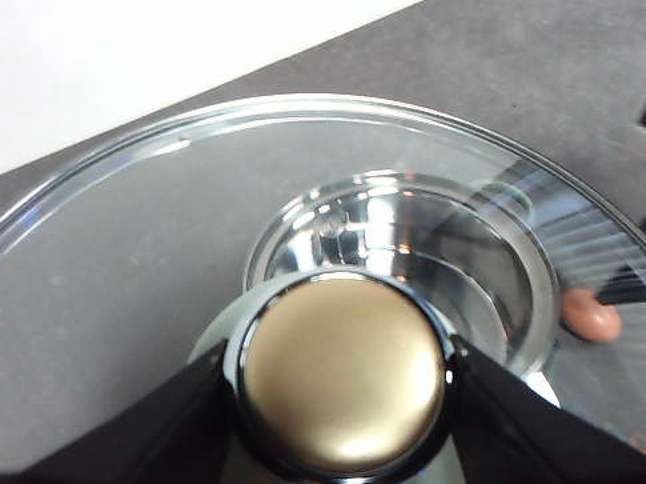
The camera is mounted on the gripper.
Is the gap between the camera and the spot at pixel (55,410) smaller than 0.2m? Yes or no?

no

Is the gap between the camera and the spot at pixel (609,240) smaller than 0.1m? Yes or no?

no

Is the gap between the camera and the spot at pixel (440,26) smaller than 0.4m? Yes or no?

no

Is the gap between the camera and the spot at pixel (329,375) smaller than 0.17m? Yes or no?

yes

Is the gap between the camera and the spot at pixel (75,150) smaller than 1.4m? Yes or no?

yes

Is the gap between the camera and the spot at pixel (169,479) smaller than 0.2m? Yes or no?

yes

